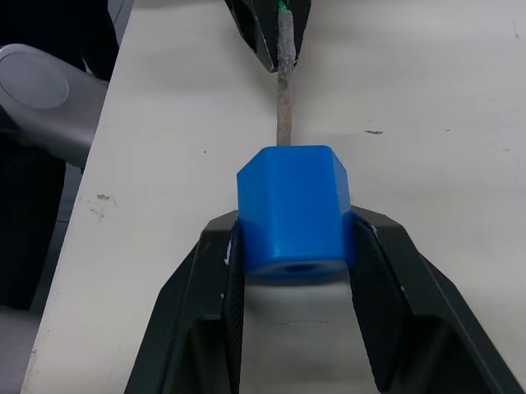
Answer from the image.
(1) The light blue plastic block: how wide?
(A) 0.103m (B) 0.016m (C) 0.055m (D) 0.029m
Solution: D
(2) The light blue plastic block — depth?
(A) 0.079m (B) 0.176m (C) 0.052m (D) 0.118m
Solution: A
